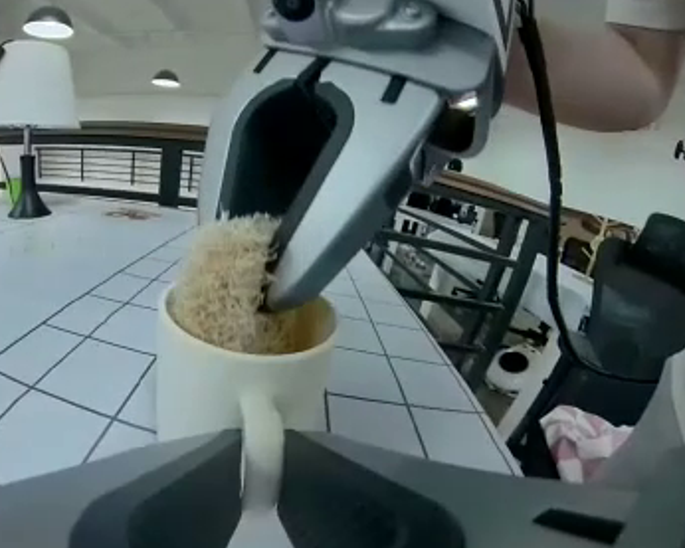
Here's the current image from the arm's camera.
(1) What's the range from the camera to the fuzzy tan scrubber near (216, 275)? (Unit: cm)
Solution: 10.0 cm.
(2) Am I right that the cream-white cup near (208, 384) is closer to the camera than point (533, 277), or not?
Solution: Yes.
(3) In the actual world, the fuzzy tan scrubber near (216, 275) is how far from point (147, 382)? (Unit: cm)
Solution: 13.5 cm.
